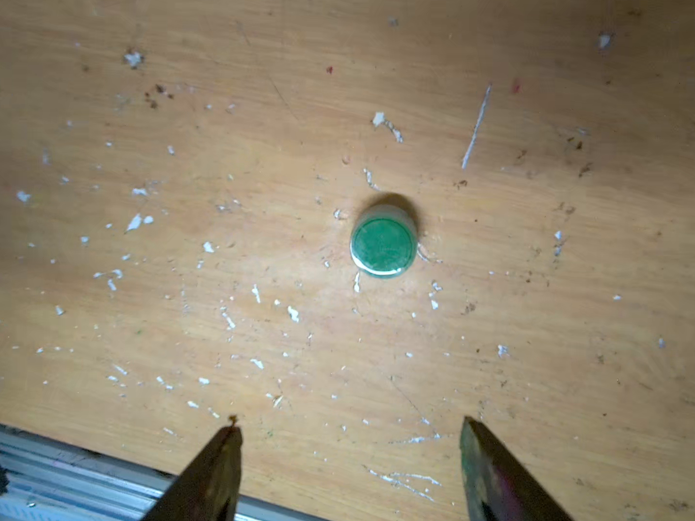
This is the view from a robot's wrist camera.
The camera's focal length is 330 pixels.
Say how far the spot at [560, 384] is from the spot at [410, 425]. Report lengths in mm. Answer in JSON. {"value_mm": 92}
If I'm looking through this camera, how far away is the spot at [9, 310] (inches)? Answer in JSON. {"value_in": 9.4}
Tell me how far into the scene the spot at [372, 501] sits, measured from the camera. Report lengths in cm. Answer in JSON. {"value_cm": 25.8}
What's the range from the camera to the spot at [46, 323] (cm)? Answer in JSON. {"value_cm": 23.7}
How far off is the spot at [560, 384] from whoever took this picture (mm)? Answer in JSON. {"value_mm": 185}
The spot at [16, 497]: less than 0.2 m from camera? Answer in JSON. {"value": false}
